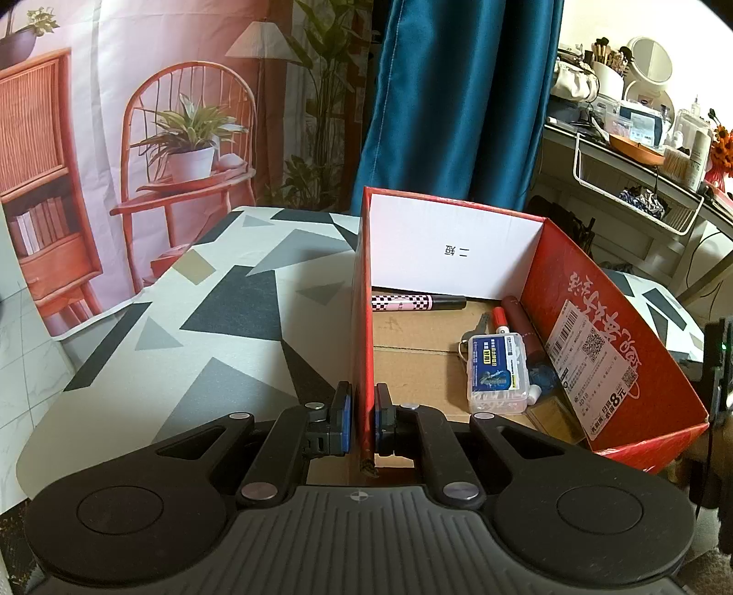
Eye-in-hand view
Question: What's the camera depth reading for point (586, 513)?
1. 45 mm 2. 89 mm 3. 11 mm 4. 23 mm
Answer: 1. 45 mm

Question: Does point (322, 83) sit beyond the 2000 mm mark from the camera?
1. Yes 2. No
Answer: 2. No

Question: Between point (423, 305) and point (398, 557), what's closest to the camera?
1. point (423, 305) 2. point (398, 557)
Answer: 2. point (398, 557)

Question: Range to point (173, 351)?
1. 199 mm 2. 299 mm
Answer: 2. 299 mm

